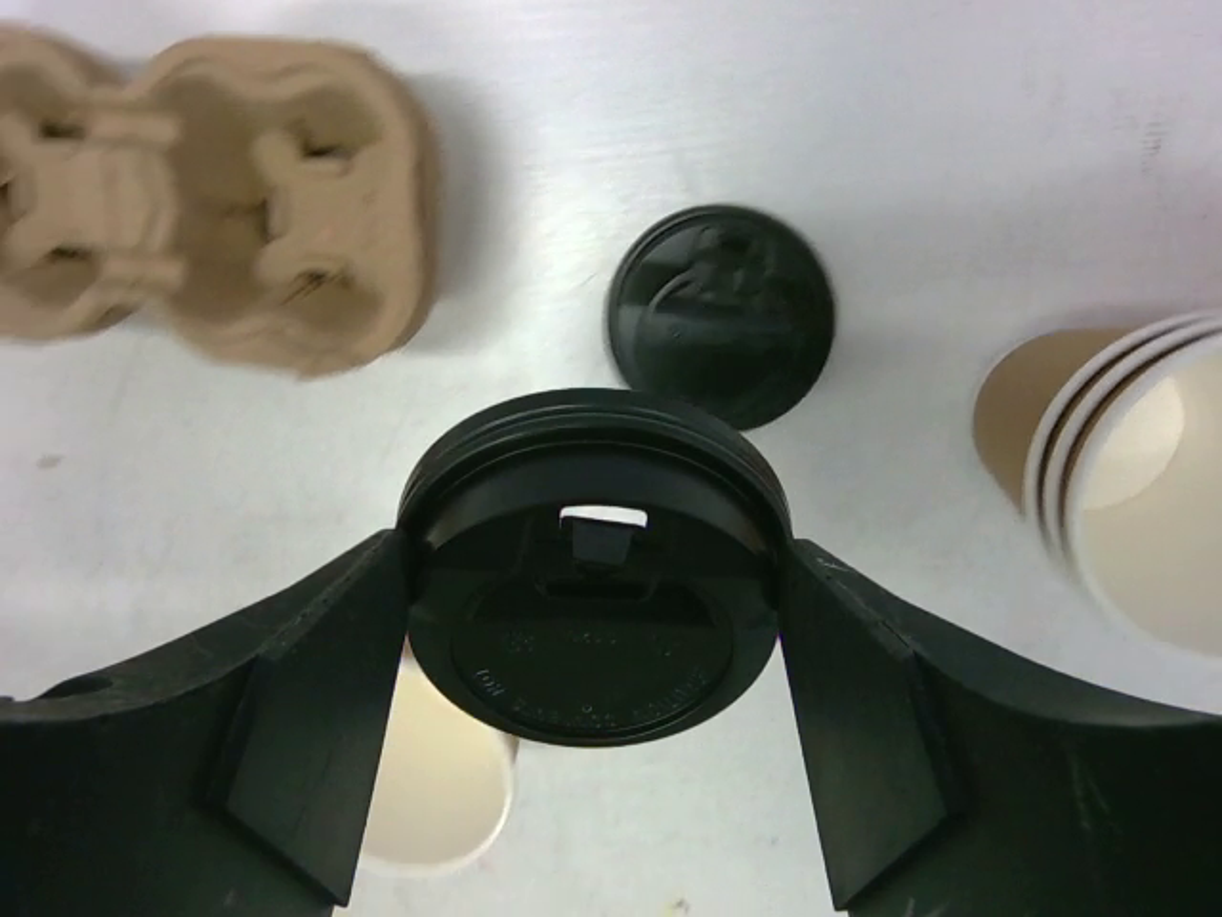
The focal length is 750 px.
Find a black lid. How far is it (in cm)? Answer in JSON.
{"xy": [718, 300], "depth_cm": 28.7}
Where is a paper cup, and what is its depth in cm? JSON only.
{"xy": [1142, 520], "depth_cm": 24.8}
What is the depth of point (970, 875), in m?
0.073
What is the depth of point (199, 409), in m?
0.340
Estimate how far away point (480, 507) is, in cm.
13.1
